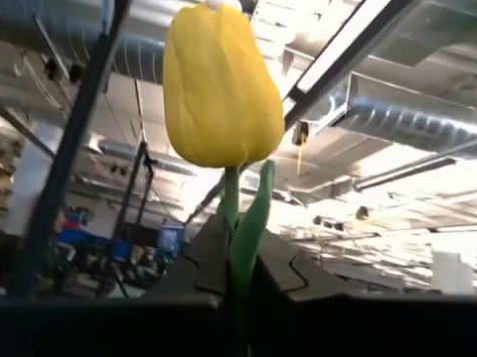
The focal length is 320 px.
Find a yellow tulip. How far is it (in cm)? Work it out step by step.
Location: (223, 98)
Endpoints: (163, 89), (273, 82)
Apparent size = sqrt((273 - 163)**2 + (89 - 82)**2) = 110 px
Actual size ~ 3.2 cm
Depth = focal length * actual size / apparent size = 320 * 3.2 / 110 = 9.3 cm
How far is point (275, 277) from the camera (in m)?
0.065
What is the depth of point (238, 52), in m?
0.087
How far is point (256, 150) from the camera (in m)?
0.090
